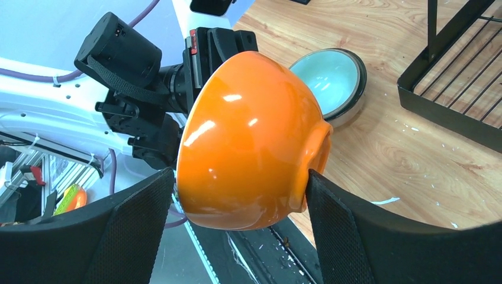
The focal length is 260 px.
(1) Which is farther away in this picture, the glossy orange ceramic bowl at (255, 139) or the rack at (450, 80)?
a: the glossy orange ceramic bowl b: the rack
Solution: b
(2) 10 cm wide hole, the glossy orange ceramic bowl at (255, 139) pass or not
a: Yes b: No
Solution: a
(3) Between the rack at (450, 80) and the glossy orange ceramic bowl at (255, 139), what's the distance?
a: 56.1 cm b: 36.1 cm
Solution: b
